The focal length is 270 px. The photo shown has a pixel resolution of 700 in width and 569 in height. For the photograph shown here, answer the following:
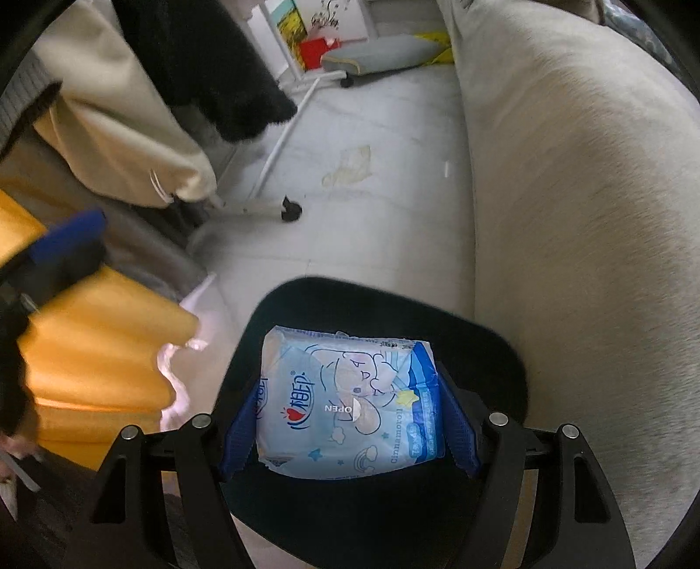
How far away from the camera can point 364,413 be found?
88mm

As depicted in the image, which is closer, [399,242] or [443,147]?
[399,242]

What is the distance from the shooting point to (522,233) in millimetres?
173

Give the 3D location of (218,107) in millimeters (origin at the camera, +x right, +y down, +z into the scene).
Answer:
(-169, -242, 254)

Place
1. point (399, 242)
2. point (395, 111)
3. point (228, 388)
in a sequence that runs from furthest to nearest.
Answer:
point (395, 111) → point (399, 242) → point (228, 388)

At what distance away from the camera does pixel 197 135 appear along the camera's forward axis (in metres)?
0.390

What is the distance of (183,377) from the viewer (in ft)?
1.779

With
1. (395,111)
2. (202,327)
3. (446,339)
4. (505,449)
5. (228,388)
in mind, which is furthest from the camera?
(395,111)

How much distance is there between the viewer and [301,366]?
95 mm

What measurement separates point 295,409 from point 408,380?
0.142ft

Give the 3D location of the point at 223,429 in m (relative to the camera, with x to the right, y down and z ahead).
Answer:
(-0.039, 0.041, 0.068)

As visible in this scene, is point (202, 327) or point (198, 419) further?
point (202, 327)

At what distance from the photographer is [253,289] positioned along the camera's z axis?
56.1 centimetres

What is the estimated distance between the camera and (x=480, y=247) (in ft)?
1.081

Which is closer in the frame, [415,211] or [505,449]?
[505,449]

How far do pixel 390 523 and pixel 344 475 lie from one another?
0.245m

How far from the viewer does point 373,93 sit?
2.397 ft

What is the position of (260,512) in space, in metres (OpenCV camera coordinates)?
(-0.078, 0.191, 0.169)

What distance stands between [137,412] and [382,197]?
0.748m

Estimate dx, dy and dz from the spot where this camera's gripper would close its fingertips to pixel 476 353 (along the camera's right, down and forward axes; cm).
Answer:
(8.6, 0.4, 3.8)

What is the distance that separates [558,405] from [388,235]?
465mm

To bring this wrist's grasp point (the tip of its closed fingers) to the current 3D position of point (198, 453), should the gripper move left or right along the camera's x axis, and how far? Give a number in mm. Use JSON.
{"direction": "left", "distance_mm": 42}

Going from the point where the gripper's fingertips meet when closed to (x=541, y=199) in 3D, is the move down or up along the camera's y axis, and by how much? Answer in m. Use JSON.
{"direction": "up", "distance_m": 0.102}

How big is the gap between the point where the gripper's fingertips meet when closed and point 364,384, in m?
0.036

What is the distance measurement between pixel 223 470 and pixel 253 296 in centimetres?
52.8

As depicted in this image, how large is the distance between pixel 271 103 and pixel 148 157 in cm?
16.9

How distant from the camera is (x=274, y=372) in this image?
92 millimetres
